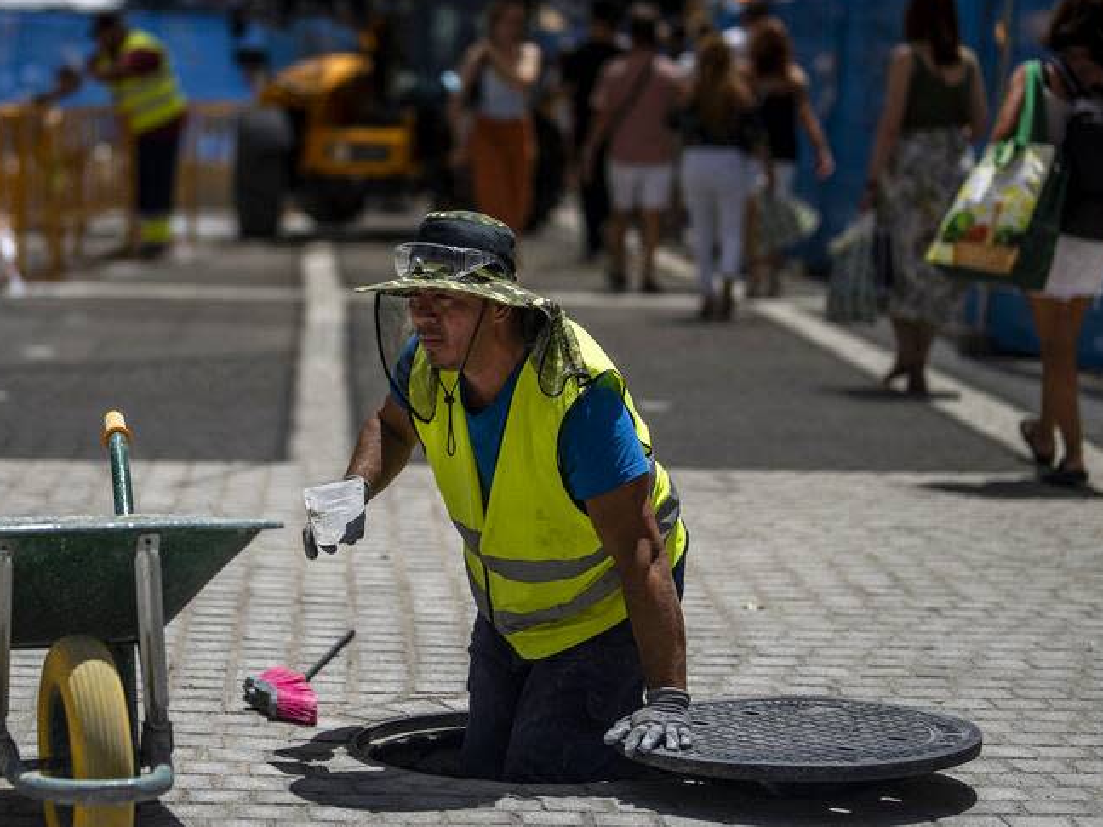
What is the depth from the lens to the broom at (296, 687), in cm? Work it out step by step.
Edge pixels: (241, 688), (356, 634)
Real size across the line of sight ≈ 27.0 cm
Size in the image = √((356 − 241)² + (688 − 634)²) = 127 px
Focal length ≈ 2960 px
Depth = focal length × real size ÷ size in the image = 2960 × 27.0 ÷ 127 = 629.3 cm
